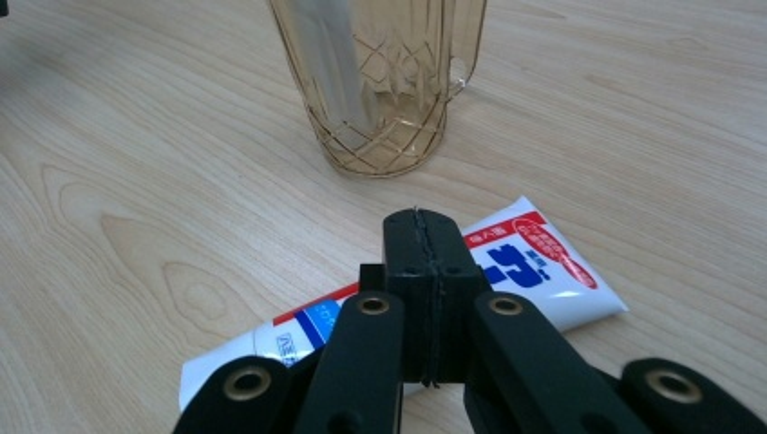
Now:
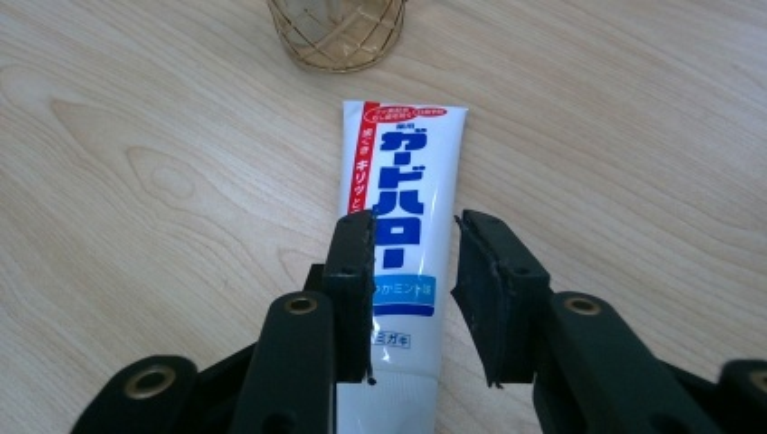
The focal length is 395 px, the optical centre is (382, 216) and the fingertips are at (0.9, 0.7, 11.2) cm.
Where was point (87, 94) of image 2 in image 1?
[135, 209]
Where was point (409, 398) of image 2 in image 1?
out of view
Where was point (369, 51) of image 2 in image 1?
[412, 155]
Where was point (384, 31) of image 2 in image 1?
[427, 136]
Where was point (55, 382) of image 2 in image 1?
out of view
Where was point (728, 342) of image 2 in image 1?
out of view
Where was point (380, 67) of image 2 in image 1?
[423, 170]
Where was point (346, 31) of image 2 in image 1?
[387, 138]
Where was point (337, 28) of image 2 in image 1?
[377, 135]
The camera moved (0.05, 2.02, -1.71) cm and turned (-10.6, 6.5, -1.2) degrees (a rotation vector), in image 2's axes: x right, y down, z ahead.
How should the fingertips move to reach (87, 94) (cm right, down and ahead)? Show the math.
Match in image 1: (135, 209)
Lens distortion: small
Corrected for the turn = (135, 209) rotated by (10.6, -6.5, 1.2) degrees = (62, 125)
Parallax in y = 125 - 94 = 31 px
Pixels from centre = 125 - 216 = -91 px
Depth = (focal length × move down - pixels from centre × move ahead) / parallax = (395 × 2.02 - (-91) × (-1.71)) / 31 = (797.9 - 155.61) / 31 = 642.29 / 31 = 20.7 cm
Right of the camera ≈ -15.7 cm
Down from the camera ≈ -6.5 cm
From the fingertips = (right, down, depth) - fingertips = (-15.7, -6.5, 20.7) - (0.9, 0.7, 11.2) = (-16.6, -7.2, 9.5) cm
Would the fingertips close on that exact spot? no
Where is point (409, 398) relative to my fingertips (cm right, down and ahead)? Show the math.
Match in image 1: out of view, so can't triangulate
Estimated depth ≈ 13.7 cm
Right of the camera = (x - centre x) × depth / focal length = (409 - 382) × 13.7 / 395 = 0.9 cm
Down from the camera = (y - centre y) × depth / focal length = (398 - 216) × 13.7 / 395 = 6.3 cm
From the fingertips = (right, down, depth) - fingertips = (0.9, 6.3, 13.7) - (0.9, 0.7, 11.2) = (0.0, 5.6, 2.5) cm
Would the fingertips close on that exact spot? no
